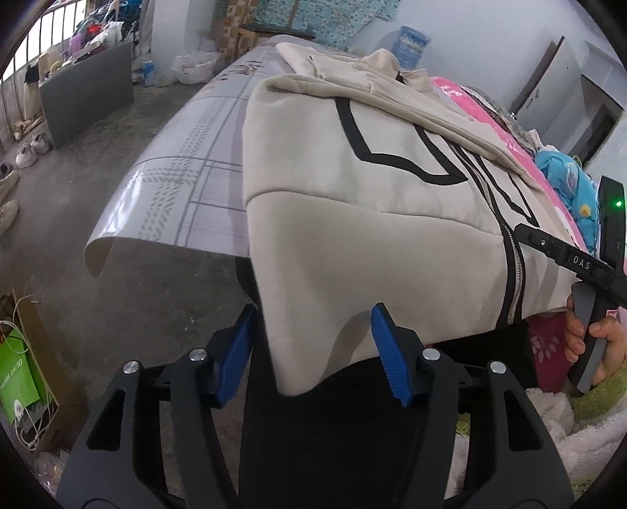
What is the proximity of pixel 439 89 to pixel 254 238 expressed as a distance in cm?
86.5

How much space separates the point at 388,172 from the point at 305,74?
0.584 feet

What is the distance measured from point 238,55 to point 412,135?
1.803 meters

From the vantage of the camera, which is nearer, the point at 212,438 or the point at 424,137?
the point at 212,438

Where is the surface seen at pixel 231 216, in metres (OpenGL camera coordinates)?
(-0.042, 0.016, -0.115)

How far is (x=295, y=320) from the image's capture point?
9.9cm

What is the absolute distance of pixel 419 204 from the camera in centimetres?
14.9

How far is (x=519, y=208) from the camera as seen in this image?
0.245 metres

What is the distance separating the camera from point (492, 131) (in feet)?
1.308

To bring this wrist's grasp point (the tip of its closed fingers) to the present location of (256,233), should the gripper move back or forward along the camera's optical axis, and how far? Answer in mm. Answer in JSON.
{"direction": "back", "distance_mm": 24}

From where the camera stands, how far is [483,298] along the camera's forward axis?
6.04 inches

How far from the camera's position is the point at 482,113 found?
1.772 feet

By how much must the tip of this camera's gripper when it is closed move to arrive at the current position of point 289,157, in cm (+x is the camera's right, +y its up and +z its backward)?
(-1.5, 8.9, -0.5)

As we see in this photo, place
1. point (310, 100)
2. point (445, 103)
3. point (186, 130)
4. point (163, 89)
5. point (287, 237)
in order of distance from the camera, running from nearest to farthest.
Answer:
point (287, 237) → point (186, 130) → point (310, 100) → point (445, 103) → point (163, 89)

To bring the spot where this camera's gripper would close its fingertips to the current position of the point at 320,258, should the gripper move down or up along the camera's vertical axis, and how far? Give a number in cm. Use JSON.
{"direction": "up", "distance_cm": 3.0}

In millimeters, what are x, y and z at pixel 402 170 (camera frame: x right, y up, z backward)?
(67, 61, -171)

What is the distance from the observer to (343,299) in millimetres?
114

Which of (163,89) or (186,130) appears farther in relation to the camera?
(163,89)

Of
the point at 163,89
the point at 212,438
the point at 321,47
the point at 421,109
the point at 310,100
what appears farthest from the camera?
the point at 163,89

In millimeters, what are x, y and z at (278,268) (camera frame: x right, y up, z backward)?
(-16, -8, -102)

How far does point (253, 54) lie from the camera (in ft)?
0.974

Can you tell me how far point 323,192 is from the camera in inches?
4.99

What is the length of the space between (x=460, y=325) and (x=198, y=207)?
18.3cm

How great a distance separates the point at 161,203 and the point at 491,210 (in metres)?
0.276

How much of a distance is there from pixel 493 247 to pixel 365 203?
0.410 feet

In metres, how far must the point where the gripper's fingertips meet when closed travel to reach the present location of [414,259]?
0.064

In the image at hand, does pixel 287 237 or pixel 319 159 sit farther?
pixel 319 159
